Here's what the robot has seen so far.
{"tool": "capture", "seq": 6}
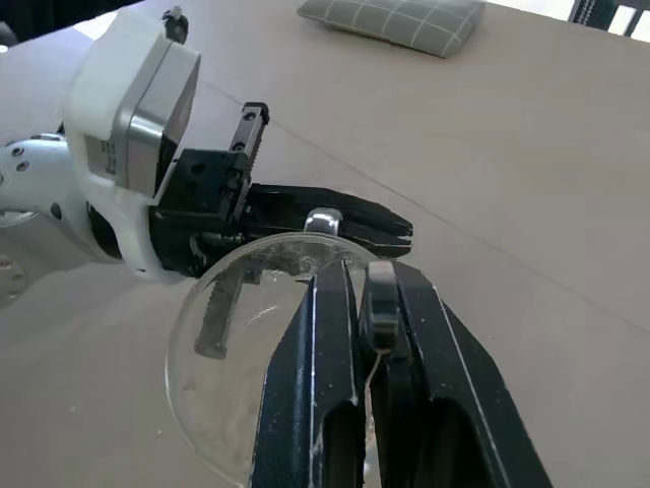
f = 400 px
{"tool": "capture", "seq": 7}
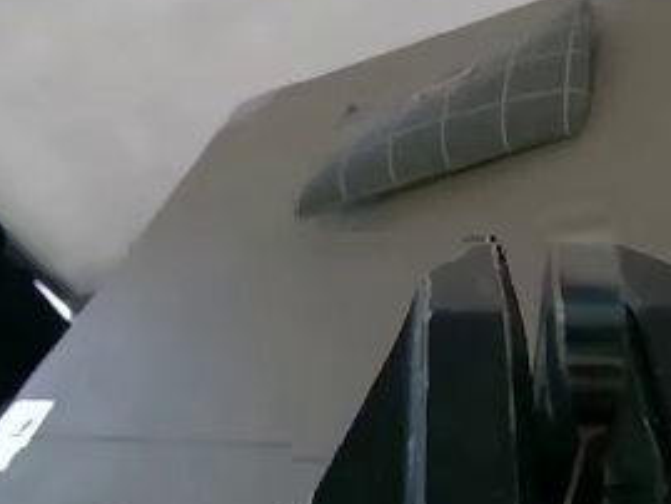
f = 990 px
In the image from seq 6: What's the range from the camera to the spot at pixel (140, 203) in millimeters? 162 mm
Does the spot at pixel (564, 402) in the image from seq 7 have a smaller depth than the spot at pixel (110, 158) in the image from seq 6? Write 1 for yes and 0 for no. 1
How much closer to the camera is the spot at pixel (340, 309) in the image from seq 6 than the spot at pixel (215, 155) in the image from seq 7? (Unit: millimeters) 867 mm
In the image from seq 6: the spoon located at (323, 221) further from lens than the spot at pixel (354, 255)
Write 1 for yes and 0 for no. 1
